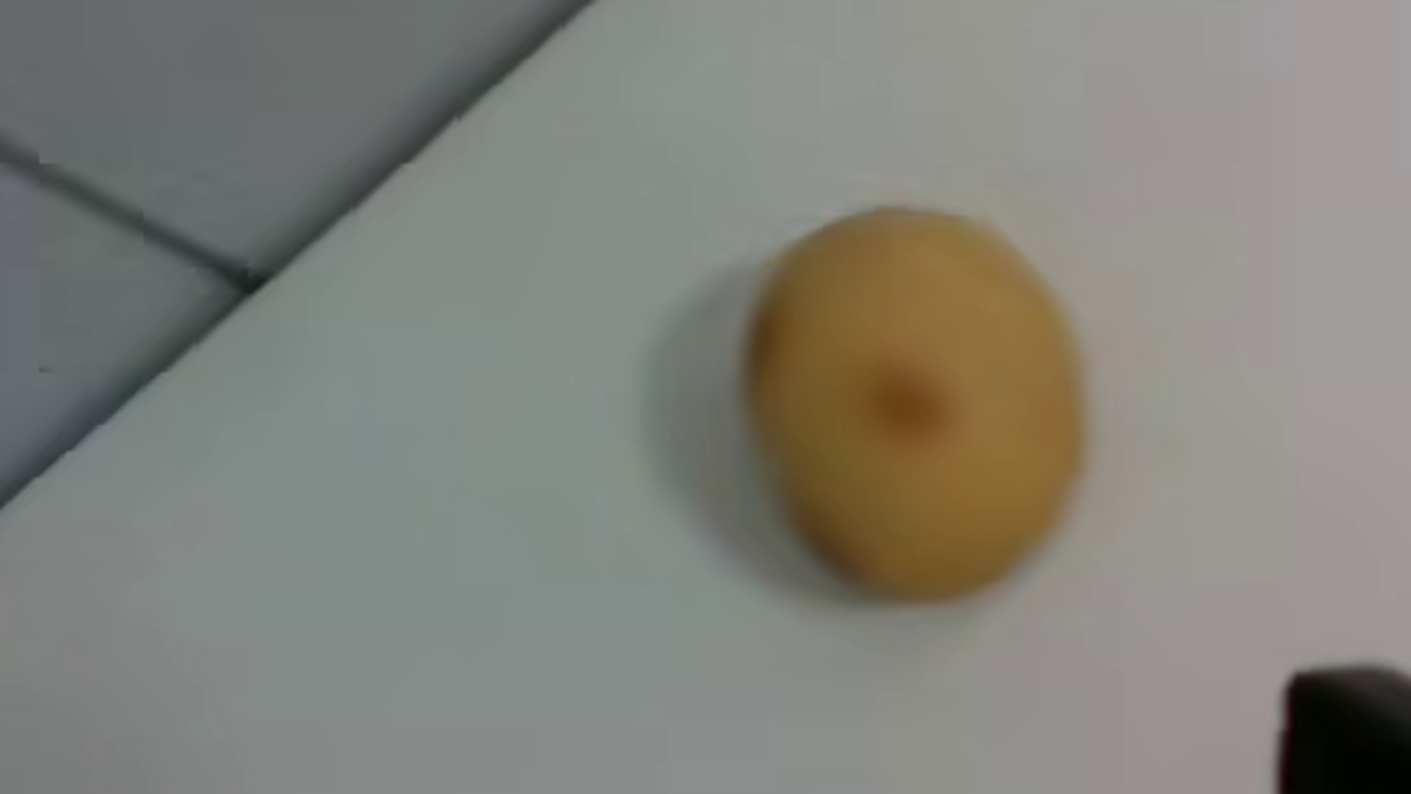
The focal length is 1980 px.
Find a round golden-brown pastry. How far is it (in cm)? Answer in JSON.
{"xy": [909, 351], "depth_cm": 35.8}
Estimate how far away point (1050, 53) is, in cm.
42.7
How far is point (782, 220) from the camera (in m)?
0.44
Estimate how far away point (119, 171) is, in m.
0.42
